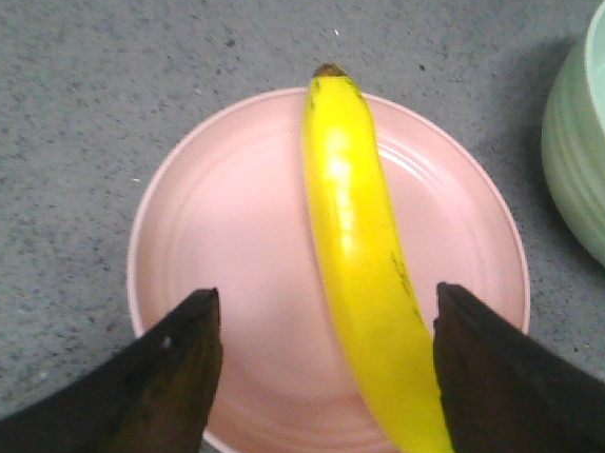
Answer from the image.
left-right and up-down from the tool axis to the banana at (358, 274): 14 mm to the right / 33 mm down
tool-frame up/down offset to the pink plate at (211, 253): 42 mm down
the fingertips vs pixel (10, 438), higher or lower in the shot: higher
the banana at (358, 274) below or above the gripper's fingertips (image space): above
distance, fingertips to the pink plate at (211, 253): 149 mm
